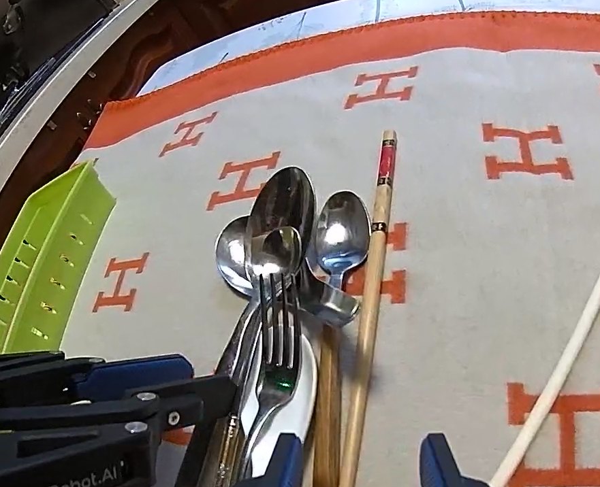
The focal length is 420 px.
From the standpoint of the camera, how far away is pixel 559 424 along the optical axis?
0.381 feet

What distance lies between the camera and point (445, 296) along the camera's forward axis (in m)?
0.167

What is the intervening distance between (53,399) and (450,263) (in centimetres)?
18.1

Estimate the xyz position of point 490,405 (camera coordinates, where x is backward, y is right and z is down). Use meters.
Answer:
(-0.132, 0.070, 0.058)

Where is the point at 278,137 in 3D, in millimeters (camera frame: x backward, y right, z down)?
(-289, -17, -75)

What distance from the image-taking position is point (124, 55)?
0.676 meters

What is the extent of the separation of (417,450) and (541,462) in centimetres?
4.7

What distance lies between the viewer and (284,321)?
163 mm

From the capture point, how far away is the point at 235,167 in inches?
11.36

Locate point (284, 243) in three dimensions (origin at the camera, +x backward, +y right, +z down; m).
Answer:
(-0.170, -0.006, 0.000)

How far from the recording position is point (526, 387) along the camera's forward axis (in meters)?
0.130

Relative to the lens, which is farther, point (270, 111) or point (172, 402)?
point (270, 111)

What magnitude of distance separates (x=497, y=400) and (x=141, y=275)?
0.743 feet

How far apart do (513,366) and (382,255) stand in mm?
78

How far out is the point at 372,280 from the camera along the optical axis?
0.181 meters

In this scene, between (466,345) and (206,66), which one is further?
(206,66)

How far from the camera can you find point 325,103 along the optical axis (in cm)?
29.2

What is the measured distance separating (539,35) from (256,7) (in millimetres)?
721

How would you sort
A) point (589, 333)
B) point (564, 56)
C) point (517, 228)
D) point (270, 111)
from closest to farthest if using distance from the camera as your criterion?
point (589, 333)
point (517, 228)
point (564, 56)
point (270, 111)

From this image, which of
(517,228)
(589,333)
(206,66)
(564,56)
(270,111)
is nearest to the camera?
(589,333)

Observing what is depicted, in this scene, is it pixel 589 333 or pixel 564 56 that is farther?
pixel 564 56

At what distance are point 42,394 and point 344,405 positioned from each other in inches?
4.97

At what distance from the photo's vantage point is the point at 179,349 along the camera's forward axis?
21.3 centimetres
